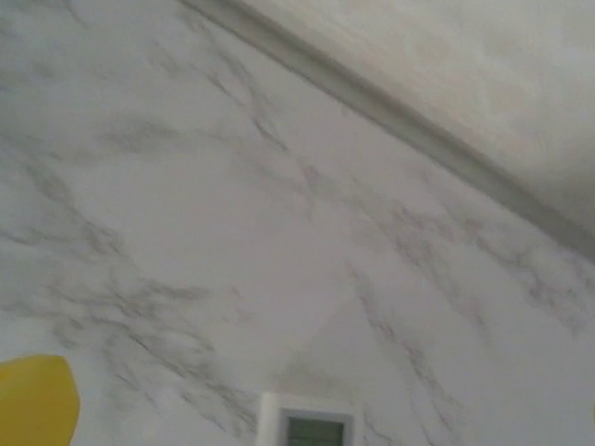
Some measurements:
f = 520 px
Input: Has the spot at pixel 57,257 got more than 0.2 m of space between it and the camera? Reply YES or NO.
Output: YES
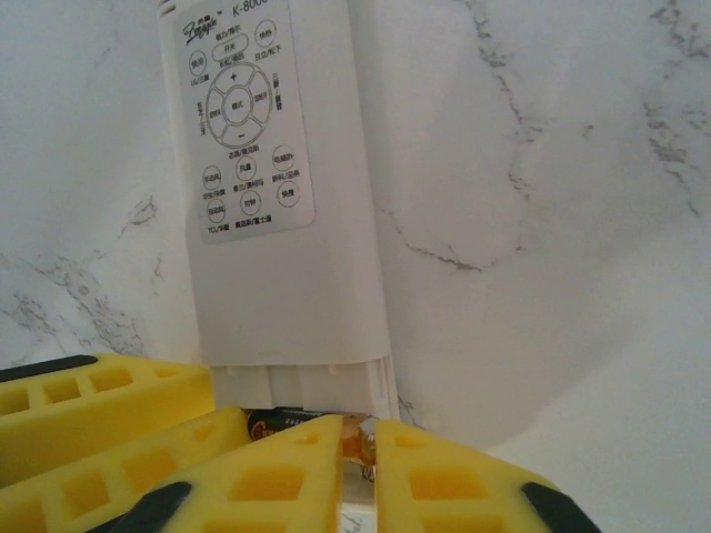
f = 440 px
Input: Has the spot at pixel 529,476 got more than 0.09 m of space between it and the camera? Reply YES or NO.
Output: NO
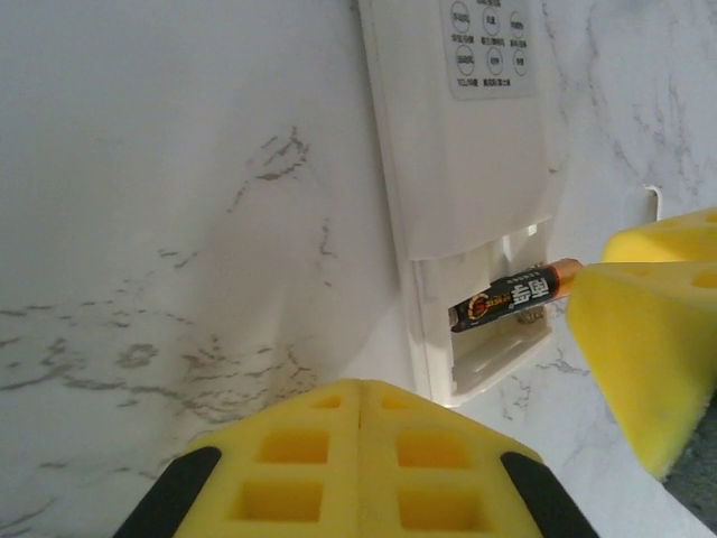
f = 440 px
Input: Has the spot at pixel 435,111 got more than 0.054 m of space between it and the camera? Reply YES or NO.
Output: YES
